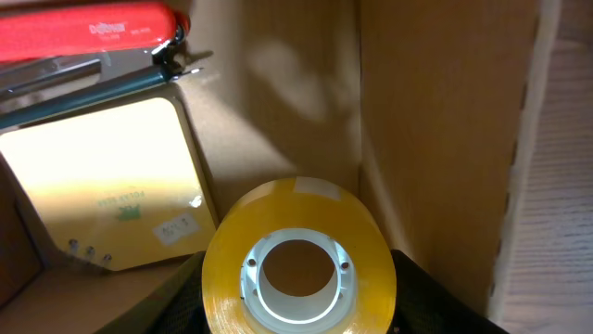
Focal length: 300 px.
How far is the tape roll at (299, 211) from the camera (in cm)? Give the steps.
Actual span ≈ 4.4 cm
Edge pixels: (206, 255), (389, 255)
Span in pixels = 389 - 206 = 183 px
Depth = focal length × actual span / span in pixels = 300 × 4.4 / 183 = 7.2 cm
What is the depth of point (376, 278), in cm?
7.1
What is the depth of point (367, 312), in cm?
7.1
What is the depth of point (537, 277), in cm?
19.3
